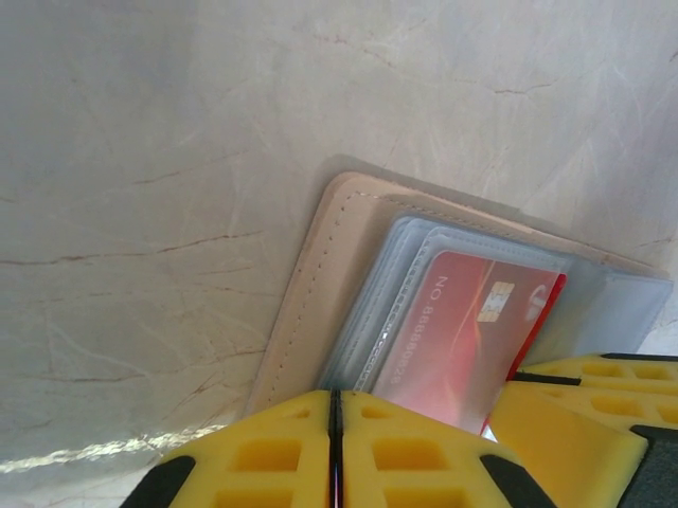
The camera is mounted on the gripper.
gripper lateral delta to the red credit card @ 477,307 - right: 3.4 cm
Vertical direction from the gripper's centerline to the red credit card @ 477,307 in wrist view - up
